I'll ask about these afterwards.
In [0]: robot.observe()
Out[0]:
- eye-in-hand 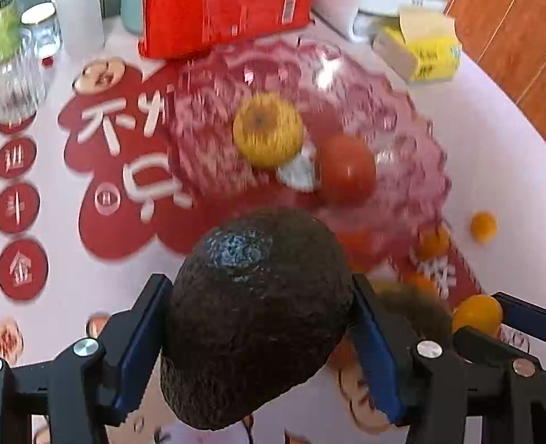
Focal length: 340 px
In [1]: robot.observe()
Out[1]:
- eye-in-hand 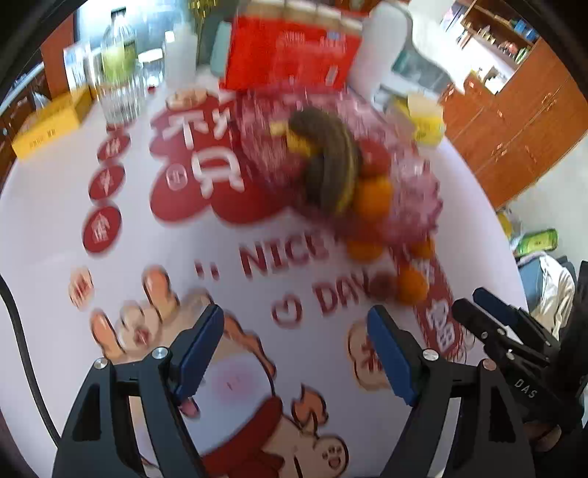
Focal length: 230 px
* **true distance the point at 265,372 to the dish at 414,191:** 28 centimeters.
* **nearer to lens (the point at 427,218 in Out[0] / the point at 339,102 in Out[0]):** The point at 427,218 in Out[0].
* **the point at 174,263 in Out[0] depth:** 28 centimeters.
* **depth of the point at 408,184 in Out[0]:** 32 centimeters.
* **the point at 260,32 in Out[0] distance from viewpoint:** 45 centimeters.
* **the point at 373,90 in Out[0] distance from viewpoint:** 37 centimeters.
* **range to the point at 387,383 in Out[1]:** 20 centimeters.
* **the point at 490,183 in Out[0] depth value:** 42 centimeters.
